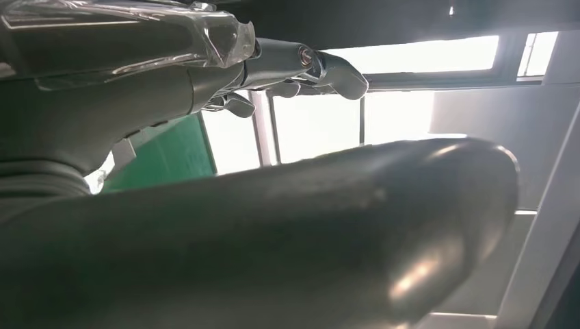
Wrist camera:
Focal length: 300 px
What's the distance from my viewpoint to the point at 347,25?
0.25 m
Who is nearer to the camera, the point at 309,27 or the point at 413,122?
The point at 309,27
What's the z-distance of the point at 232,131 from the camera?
2.25 m
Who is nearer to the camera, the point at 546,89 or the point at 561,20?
The point at 561,20
